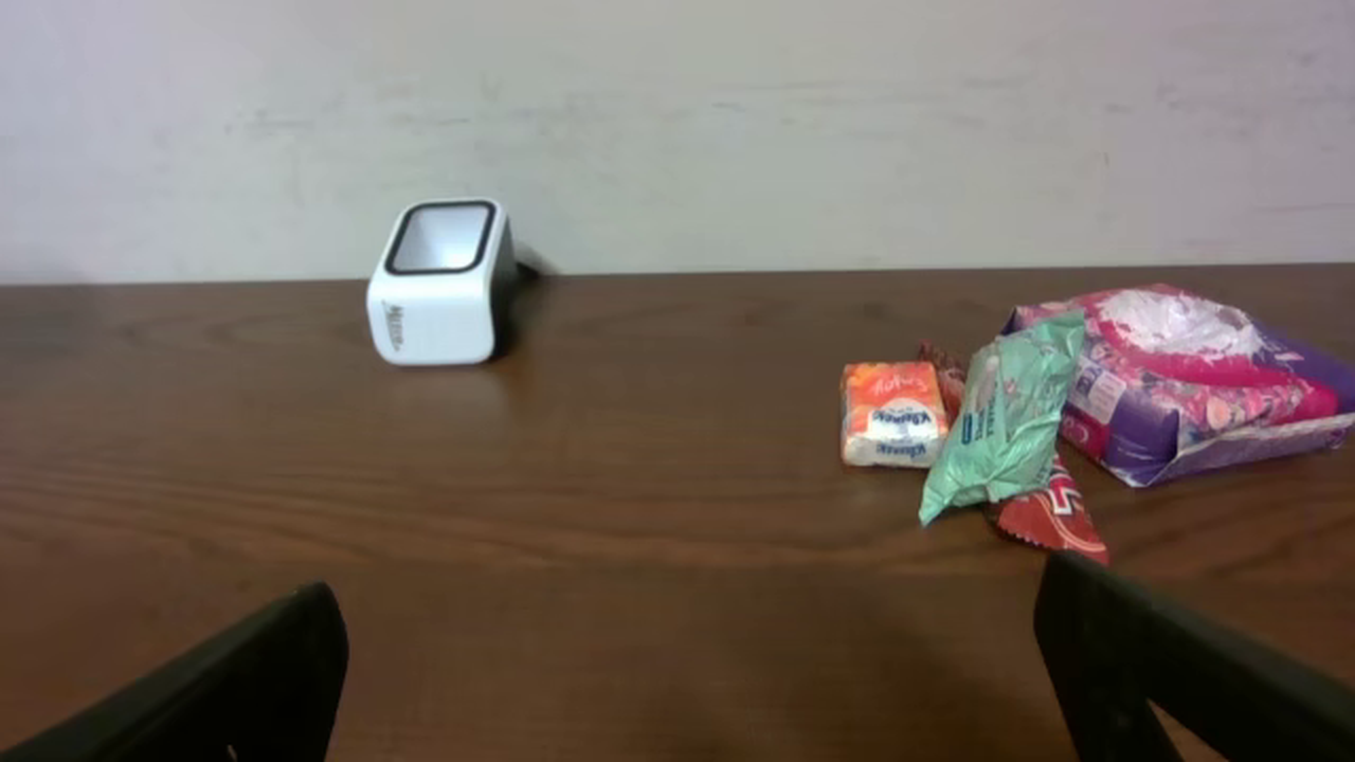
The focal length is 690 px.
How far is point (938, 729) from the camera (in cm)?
24.8
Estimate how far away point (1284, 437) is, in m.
0.337
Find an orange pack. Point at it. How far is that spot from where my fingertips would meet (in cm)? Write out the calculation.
Where the fingertips would meet: pixel (669, 630), depth ≈ 9.5 cm
Orange pack: pixel (896, 424), depth ≈ 36.4 cm
Ahead = object depth - fingertip depth = 36.4 - 9.5 = 26.9 cm
Right of the fingertips ≈ 12.0 cm
Down from the fingertips ≈ -1.0 cm
Straight-line distance = √(ahead² + right² + down²) = √(26.9² + 12.0² + (-1.0)²) = 29.5 cm
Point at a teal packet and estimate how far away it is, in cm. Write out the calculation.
Location: (996, 458)
Edge pixels: (962, 407), (1056, 431)
Size in the image = √((1056 - 962)² + (431 - 407)²) = 97 px
Real size ≈ 4.4 cm
Distance from the camera = focal length × real size / size in the image = 690 × 4.4 / 97 = 31.3 cm
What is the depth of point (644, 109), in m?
0.546
